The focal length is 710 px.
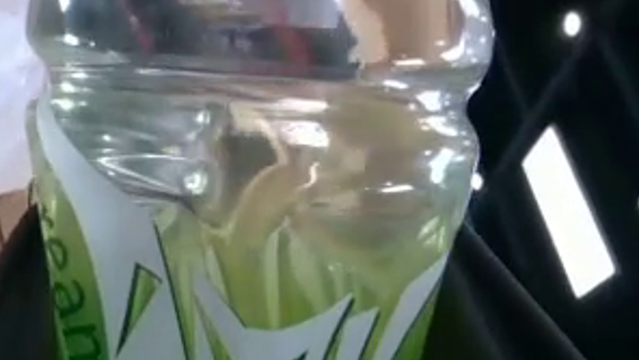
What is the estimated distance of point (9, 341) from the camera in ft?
0.282

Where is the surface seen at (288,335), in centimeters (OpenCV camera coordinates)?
(-0.4, 1.9, 8.5)

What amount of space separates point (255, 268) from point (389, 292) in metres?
0.018

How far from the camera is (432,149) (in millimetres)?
91

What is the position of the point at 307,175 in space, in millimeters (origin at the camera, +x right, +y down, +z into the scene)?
(-2, 0, 84)

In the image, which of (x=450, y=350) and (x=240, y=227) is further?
(x=450, y=350)

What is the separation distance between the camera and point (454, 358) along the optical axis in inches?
3.98

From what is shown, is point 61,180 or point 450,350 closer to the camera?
point 61,180

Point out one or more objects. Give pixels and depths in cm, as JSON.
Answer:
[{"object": "green-label bottle", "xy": [249, 266], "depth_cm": 8.3}]

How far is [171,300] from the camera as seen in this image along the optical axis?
8.3cm

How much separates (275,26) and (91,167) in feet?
0.089

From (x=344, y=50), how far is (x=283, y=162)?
0.015 metres

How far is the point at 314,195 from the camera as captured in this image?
0.085 metres

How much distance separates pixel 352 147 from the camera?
0.283 ft

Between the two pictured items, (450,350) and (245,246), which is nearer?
(245,246)

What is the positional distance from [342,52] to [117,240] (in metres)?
0.035

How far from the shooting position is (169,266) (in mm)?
82

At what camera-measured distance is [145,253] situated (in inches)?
3.23
